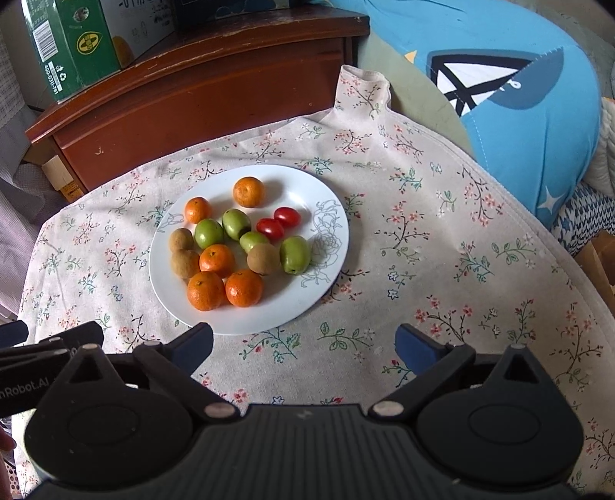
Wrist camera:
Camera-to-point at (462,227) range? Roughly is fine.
245mm

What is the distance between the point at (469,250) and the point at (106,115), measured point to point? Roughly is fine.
458mm

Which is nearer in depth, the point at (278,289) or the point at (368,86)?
the point at (278,289)

